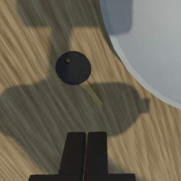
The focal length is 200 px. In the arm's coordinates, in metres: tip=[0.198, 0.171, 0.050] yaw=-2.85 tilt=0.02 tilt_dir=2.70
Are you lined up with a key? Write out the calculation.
Key: at (76, 72)
Where the gripper would land: (90, 89)
Gap right in the image ≈ -0.010 m
Gap up in the image ≈ 0.016 m
Image right, in the arm's axes = (cos(yaw), sin(yaw)) = (cos(-2.85), sin(-2.85)) = (-0.958, -0.287)
Image up, in the arm's axes = (-sin(yaw), cos(yaw)) = (0.287, -0.958)
Move = gap right × image right + gap up × image up = -0.010 × (-0.958, -0.287) + 0.016 × (0.287, -0.958) = (0.014, -0.012) m
Target = tip + move = (0.198, 0.171) + (0.014, -0.012) = (0.212, 0.159) m
Length of the move = √(0.014² + (-0.012)²) = 0.018 m
Lined up (within 0.02 m)? 0.018 < 0.02, so yes
